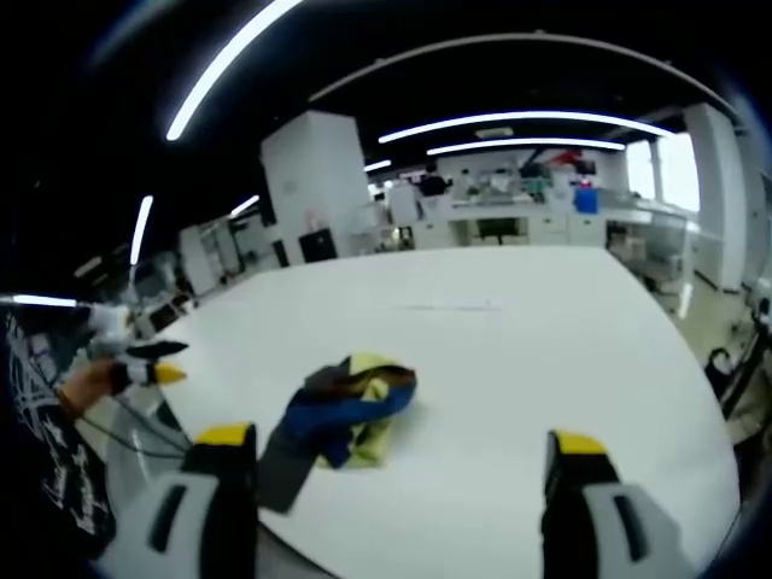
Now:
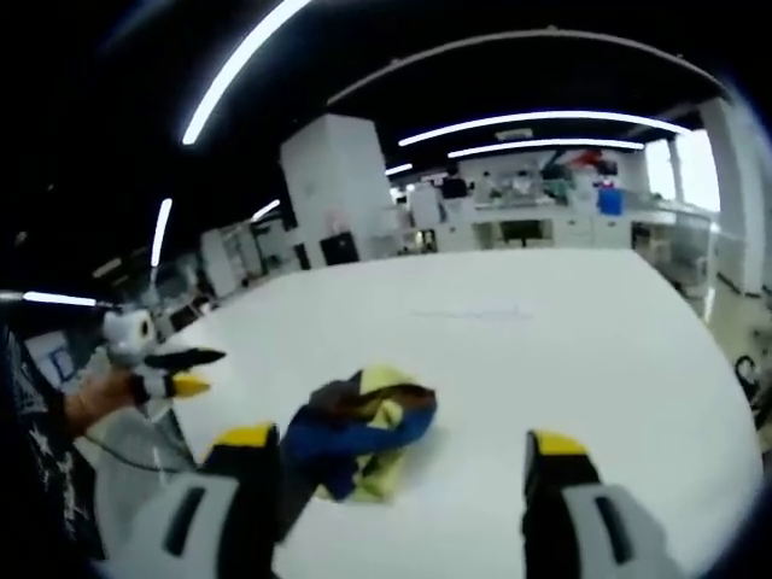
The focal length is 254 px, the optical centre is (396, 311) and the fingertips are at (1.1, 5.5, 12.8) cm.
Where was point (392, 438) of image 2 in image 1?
[382, 409]
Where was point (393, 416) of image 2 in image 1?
[381, 392]
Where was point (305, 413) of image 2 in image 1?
[302, 395]
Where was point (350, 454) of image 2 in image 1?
[345, 424]
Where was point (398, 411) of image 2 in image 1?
[385, 388]
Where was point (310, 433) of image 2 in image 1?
[308, 411]
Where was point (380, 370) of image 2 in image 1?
[366, 355]
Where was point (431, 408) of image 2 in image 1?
[412, 385]
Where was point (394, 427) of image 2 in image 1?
[382, 400]
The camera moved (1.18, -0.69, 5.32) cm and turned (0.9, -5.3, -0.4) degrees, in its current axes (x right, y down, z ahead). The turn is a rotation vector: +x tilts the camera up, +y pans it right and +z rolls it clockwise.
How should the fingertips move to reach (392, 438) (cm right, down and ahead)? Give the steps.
Match in image 1: (382, 409)
Lens distortion: too large to triangulate
Depth: about 23.9 cm
Right of the camera: about -0.4 cm
Down from the camera: about 13.1 cm
Offset = (right, down, depth) - fingertips = (-0.4, 13.1, 23.9) - (1.1, 5.5, 12.8) = (-1.5, 7.6, 11.1) cm
Between the fingers? no
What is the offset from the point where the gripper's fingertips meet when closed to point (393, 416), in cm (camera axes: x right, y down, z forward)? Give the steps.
Match in image 1: (381, 392)
Lens distortion: too large to triangulate
Depth: about 26.7 cm
Right of the camera: about -0.3 cm
Down from the camera: about 11.8 cm
Offset = (right, down, depth) - fingertips = (-0.3, 11.8, 26.7) - (1.1, 5.5, 12.8) = (-1.4, 6.3, 13.9) cm
Between the fingers? no
